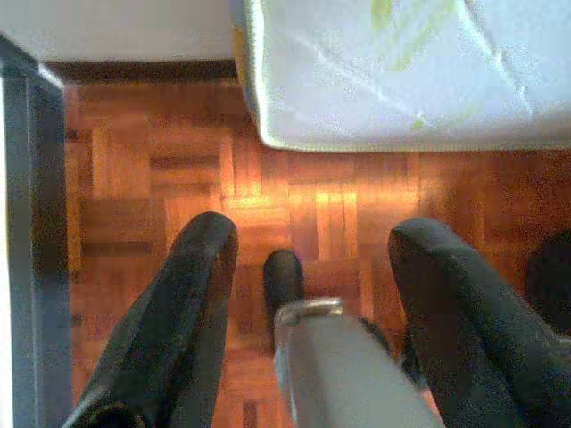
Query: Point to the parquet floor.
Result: [294, 187]
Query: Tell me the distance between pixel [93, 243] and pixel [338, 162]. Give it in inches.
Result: Roughly 18.4 in in a straight line.
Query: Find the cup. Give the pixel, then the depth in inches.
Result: No cup in view, so I can't say.
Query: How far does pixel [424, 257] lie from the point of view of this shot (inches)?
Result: That's 3.3 in.
